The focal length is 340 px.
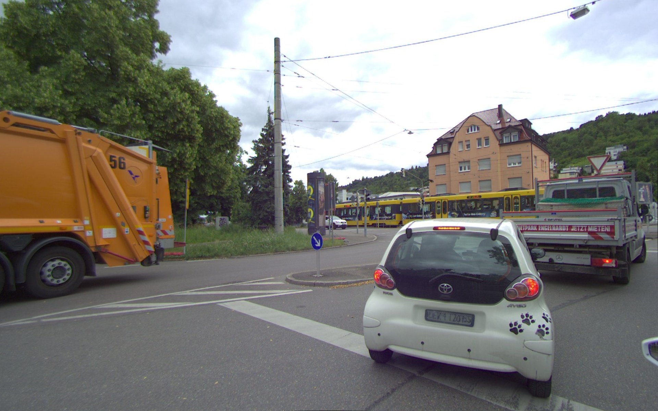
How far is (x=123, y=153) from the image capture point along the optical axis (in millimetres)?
8000

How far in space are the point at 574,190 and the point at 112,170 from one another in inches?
448

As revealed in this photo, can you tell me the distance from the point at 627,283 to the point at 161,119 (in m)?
16.9

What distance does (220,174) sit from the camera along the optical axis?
19272mm

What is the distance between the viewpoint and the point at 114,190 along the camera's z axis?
773cm

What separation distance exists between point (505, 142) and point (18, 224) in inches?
2142

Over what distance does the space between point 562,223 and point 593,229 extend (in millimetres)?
510

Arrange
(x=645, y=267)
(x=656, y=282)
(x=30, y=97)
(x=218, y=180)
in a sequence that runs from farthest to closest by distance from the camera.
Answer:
(x=218, y=180) > (x=30, y=97) > (x=645, y=267) > (x=656, y=282)

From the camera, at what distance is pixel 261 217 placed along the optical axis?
32335 millimetres

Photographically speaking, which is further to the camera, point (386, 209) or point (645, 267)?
point (386, 209)

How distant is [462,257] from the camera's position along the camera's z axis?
12.3 ft

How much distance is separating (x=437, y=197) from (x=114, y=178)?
34.5 metres

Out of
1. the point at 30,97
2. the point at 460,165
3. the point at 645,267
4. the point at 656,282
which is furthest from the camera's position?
the point at 460,165

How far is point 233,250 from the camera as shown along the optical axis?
1584 centimetres

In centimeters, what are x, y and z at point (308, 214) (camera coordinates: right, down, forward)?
(-177, 52, 2660)

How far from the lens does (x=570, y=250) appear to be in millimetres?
6956

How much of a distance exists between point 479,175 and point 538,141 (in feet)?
29.1

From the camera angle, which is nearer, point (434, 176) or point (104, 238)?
point (104, 238)

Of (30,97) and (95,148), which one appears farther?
(30,97)

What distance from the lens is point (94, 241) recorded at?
24.6 feet

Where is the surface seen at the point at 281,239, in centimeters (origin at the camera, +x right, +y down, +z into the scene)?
(-273, 165, 1834)

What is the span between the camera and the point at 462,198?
38.1 meters

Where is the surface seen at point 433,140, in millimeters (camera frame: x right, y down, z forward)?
(17160, -10945, 56862)
